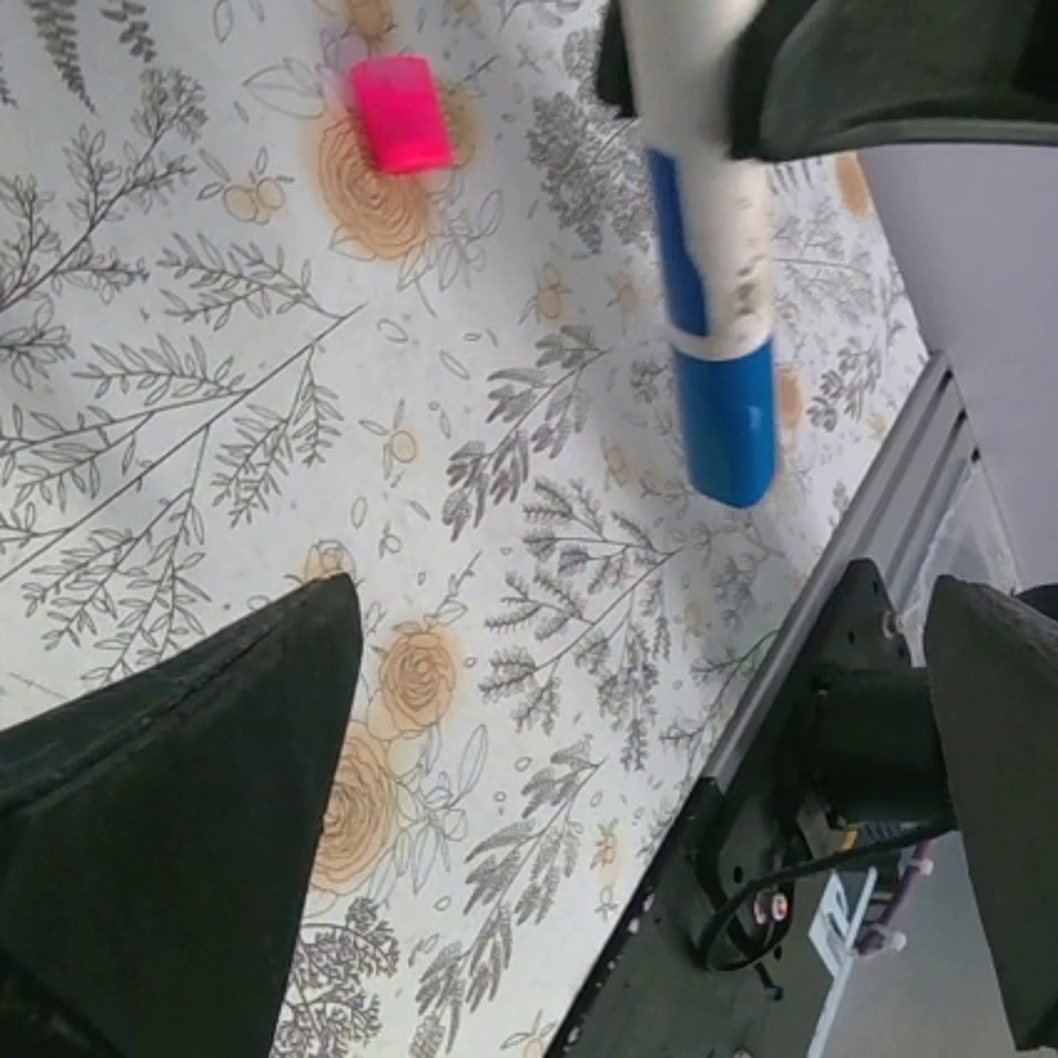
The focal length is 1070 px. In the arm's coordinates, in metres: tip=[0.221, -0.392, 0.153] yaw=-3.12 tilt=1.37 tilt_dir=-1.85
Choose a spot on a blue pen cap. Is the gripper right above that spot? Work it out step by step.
Blue pen cap: pixel (723, 387)
Where the gripper would land: (111, 686)
Offset right in the image ~ -0.005 m (measured parallel to the ground, though from here the point appears right of the landing spot)
Offset up in the image ~ 0.027 m
Image right, in the arm's axes = (cos(yaw), sin(yaw)) = (cos(-3.12), sin(-3.12)) = (-1.000, -0.022)
Image up, in the arm's axes = (-sin(yaw), cos(yaw)) = (0.022, -1.000)
Move = offset right * image right + offset up * image up = -0.005 * (-1.000, -0.022) + 0.027 * (0.022, -1.000) = (0.006, -0.027) m
New position = tip + move = (0.221, -0.392) + (0.006, -0.027) = (0.227, -0.419) m
Length of the move = sqrt(0.006**2 + (-0.027)**2) = 0.028 m
Lined up (within 0.02 m)? 0.028 >= 0.02, so no
